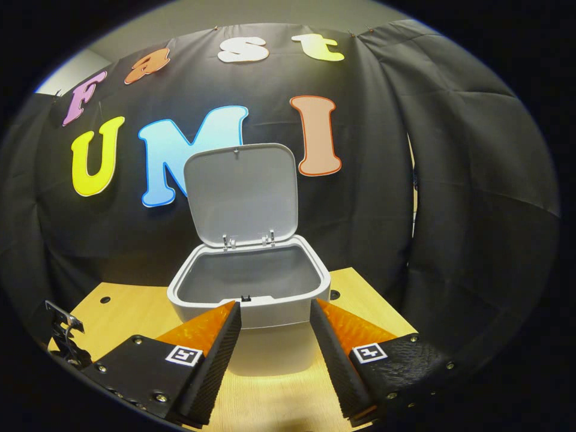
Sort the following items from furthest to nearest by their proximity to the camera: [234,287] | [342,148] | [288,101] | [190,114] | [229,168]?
[342,148], [288,101], [190,114], [234,287], [229,168]

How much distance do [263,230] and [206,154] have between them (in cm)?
17.3

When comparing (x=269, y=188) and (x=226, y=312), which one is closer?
(x=226, y=312)

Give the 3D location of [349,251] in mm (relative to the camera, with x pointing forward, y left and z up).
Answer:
(654, -223, -143)

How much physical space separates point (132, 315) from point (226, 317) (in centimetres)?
54.6

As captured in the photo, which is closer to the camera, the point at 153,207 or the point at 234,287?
the point at 234,287

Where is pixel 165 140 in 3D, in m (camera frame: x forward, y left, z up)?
(0.432, 0.349, 0.256)

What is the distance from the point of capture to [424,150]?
1.501ft

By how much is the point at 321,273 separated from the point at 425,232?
50.3cm

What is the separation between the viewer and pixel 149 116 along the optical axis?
1.342 feet

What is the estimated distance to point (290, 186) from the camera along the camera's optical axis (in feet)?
1.020

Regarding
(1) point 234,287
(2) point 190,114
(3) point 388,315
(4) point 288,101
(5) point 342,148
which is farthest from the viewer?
(5) point 342,148

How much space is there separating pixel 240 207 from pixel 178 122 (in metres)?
0.405

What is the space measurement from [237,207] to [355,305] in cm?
42.9

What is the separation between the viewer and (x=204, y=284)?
0.282 meters

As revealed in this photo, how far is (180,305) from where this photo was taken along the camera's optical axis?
0.516ft

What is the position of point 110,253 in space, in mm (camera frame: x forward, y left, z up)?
(452, 635, -149)

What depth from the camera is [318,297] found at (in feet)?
0.588

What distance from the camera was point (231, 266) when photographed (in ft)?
1.078

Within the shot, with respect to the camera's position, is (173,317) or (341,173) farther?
(341,173)

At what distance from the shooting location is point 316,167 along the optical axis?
21.71 inches

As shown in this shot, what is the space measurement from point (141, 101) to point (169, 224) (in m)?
0.510

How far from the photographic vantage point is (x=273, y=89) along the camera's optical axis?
0.477 metres
